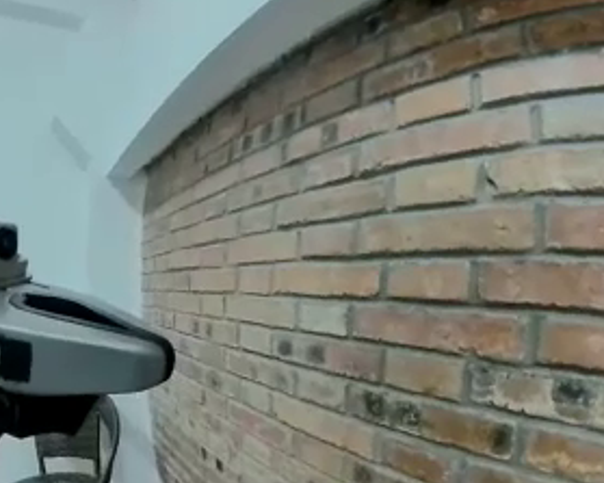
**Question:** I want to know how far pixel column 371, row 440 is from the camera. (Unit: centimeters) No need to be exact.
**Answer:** Roughly 39 cm from the viewpoint.

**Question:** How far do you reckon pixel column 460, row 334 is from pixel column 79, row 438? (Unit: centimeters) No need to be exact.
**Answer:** Around 127 cm.

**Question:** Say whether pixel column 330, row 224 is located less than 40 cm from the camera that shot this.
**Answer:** no

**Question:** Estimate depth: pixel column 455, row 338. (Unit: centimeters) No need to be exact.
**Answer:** Pixel column 455, row 338 sits about 34 cm away.

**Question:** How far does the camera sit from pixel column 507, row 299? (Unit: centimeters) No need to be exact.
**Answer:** Its depth is about 30 cm.

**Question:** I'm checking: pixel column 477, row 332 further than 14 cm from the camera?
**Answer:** yes

